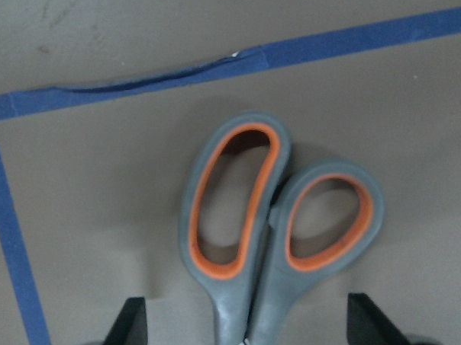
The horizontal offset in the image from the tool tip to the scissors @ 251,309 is 2 mm right.
